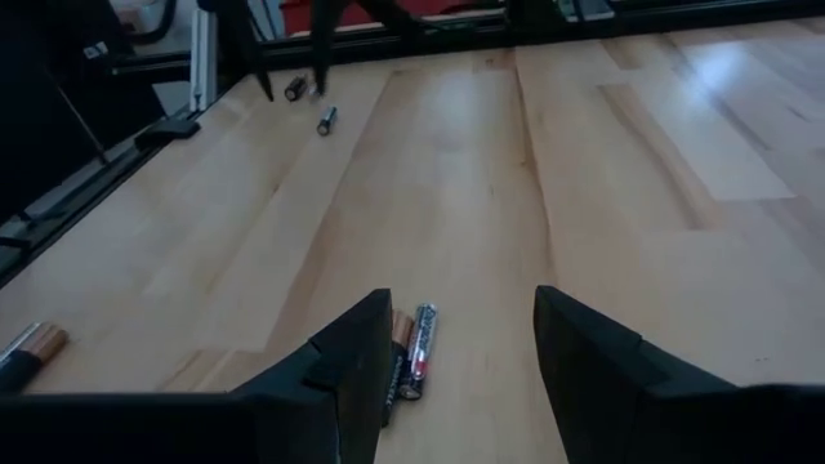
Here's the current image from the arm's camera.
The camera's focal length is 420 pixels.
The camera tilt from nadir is 51°.
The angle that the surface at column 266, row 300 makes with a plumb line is 90°.
